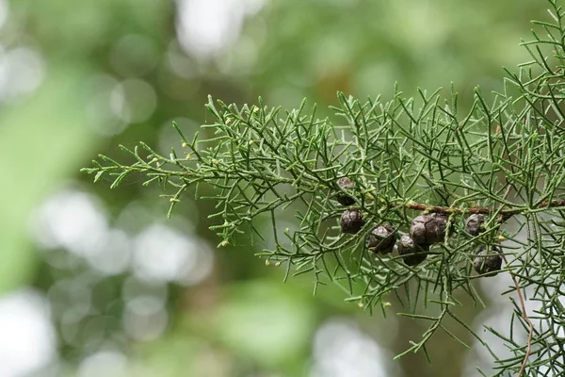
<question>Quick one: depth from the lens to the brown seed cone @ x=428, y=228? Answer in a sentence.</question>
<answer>It's 34.5 cm away.</answer>
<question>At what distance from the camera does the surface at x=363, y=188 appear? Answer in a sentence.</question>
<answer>It's 35.3 cm away.</answer>
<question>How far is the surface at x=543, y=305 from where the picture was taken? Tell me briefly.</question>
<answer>About 35.4 cm.</answer>
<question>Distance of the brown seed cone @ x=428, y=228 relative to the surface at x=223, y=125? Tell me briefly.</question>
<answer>Roughly 7.4 cm.</answer>
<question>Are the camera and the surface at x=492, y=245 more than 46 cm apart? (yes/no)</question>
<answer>no</answer>
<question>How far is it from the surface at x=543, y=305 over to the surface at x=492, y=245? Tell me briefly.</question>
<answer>Best guess: 2.8 cm.</answer>
